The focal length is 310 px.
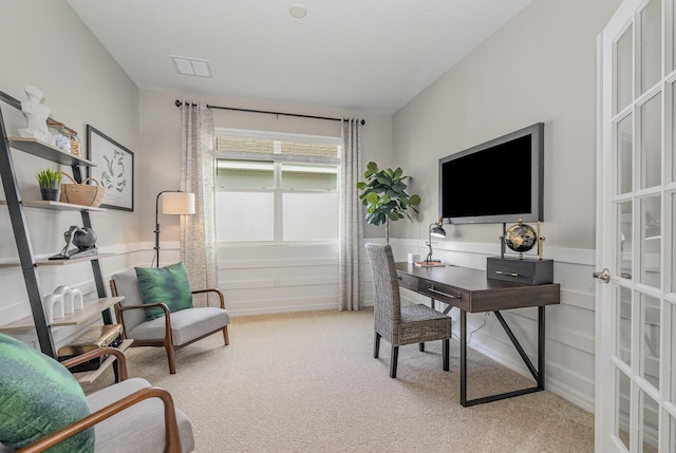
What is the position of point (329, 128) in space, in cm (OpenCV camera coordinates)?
(-12, -136, 434)

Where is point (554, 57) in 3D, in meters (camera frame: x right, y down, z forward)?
(1.49, -1.17, 2.16)

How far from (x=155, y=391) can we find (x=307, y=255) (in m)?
3.14

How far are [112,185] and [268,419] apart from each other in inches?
103

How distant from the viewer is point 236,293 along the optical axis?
4.04 m

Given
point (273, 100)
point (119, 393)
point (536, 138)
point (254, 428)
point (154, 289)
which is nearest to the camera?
point (119, 393)

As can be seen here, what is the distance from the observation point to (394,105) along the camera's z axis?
13.9ft

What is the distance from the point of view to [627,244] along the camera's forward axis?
127 centimetres

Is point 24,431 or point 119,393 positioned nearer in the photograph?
point 24,431

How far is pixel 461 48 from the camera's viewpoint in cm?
288

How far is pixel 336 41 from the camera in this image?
9.11 ft

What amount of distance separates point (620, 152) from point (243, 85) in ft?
11.5

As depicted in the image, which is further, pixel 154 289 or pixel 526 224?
pixel 154 289

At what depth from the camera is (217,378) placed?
93.7 inches

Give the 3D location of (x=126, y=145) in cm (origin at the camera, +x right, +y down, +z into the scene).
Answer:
(-229, -88, 338)

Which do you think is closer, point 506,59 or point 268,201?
point 506,59

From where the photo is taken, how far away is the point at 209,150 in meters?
3.89

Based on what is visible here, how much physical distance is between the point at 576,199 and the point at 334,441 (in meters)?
2.07

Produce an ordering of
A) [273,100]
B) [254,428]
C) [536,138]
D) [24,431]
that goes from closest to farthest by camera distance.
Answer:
1. [24,431]
2. [254,428]
3. [536,138]
4. [273,100]

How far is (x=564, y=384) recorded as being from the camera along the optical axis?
2.07m

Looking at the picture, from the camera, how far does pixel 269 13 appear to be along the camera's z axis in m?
2.41

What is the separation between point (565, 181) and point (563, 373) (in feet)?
4.20

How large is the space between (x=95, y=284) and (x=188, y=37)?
2.23 m
